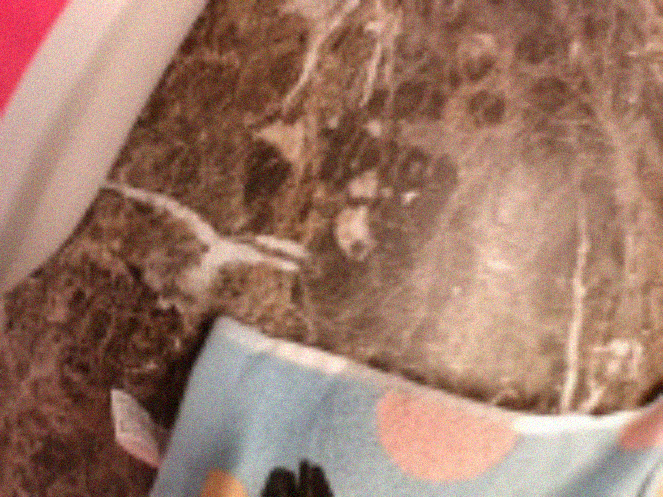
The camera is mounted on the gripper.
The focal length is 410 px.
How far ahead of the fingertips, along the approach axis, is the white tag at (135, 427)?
2.7cm
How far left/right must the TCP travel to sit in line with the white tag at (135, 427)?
5.3cm left
